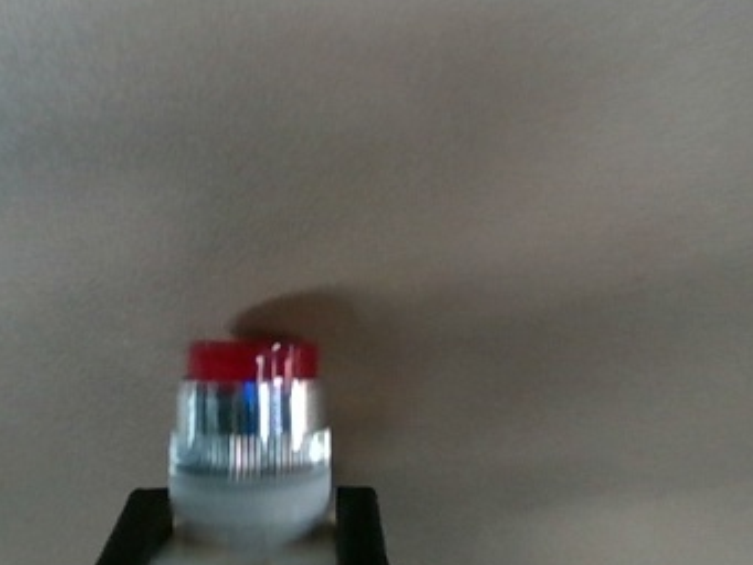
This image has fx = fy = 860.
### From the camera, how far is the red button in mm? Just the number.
140

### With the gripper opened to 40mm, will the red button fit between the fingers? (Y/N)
Y

